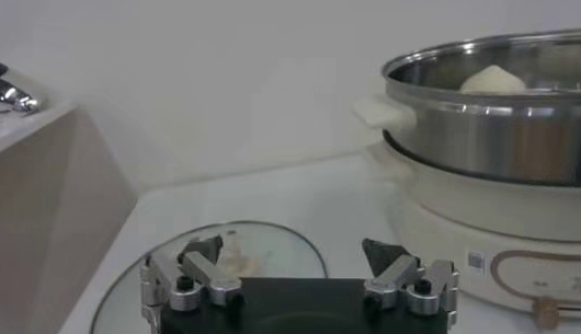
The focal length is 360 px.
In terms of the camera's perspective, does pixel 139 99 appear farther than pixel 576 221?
Yes

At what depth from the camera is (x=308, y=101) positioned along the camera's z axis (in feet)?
2.26

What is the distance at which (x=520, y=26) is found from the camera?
653 mm

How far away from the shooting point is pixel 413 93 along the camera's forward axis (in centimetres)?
32.9

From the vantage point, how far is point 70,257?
795 millimetres

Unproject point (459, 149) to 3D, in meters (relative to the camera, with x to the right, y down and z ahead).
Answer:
(0.144, -0.015, 0.310)

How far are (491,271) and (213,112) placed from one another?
52.3cm

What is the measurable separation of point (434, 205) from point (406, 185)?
0.113 feet

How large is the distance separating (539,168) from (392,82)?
5.73 inches

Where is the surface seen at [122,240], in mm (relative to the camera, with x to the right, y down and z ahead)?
(-273, 119, 578)

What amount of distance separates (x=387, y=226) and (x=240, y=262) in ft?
0.70

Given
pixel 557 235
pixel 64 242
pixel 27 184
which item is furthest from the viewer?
pixel 64 242

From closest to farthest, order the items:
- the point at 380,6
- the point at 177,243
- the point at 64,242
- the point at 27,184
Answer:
the point at 177,243, the point at 380,6, the point at 27,184, the point at 64,242

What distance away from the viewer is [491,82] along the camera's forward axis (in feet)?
1.38

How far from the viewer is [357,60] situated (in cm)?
66.5

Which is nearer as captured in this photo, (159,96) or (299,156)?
(159,96)

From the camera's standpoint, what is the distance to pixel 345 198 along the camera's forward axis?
0.59 metres

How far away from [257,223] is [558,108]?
15.96 inches

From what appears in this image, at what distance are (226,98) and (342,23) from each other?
0.825ft

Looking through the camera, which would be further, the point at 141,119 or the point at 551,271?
the point at 141,119

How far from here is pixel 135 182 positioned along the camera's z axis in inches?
28.97

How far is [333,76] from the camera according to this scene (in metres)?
0.67

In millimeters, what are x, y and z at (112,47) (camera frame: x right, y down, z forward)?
(-320, -214, 629)
